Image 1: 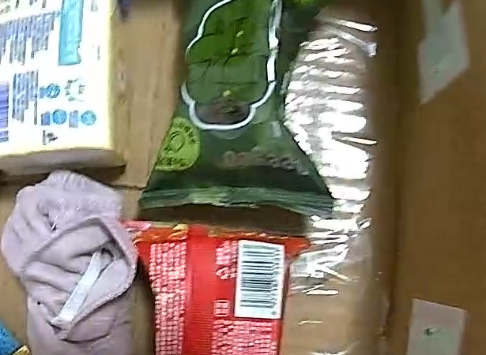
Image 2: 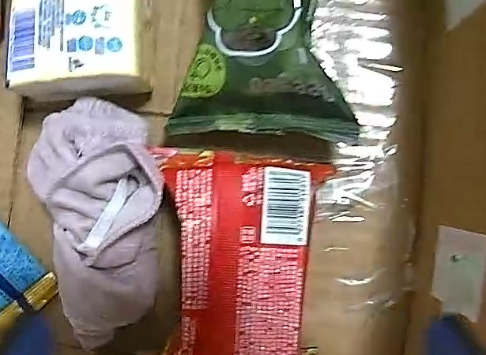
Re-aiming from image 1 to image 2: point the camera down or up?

down

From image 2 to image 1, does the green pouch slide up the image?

no

